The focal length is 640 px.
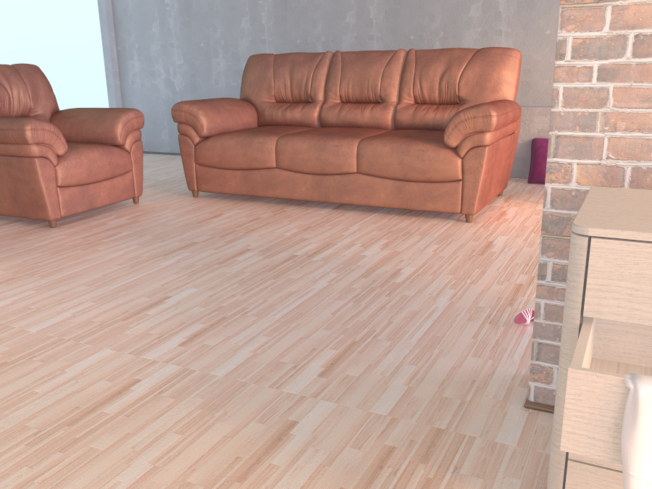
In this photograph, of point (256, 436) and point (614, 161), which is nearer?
point (614, 161)

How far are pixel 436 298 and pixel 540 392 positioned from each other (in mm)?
852

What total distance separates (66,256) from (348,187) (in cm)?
166

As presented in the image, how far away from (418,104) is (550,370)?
294 cm

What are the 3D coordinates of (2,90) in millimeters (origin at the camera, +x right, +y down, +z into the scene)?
(-2022, -960, 4003)

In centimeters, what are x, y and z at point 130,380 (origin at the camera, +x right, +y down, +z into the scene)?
(-58, 40, 188)

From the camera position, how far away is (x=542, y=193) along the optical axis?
4399 millimetres

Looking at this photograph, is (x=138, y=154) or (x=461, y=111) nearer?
(x=461, y=111)

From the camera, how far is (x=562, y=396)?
119cm

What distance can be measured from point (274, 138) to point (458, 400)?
268cm

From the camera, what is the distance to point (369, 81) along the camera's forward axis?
441 centimetres

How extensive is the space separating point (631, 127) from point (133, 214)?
3190mm

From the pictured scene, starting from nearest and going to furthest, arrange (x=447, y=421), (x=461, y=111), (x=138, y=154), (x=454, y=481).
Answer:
(x=454, y=481) < (x=447, y=421) < (x=461, y=111) < (x=138, y=154)

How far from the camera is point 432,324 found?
2.25 metres

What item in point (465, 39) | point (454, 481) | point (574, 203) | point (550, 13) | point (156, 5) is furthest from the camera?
point (156, 5)

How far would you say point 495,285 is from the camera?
264cm

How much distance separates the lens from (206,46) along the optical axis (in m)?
6.14

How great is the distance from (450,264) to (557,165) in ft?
4.67

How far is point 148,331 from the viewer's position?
7.31ft

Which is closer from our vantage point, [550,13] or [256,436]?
[256,436]

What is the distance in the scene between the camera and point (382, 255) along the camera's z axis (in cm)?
307

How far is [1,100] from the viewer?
3.99 meters

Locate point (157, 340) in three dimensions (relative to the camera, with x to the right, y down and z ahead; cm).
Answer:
(-57, 32, 216)
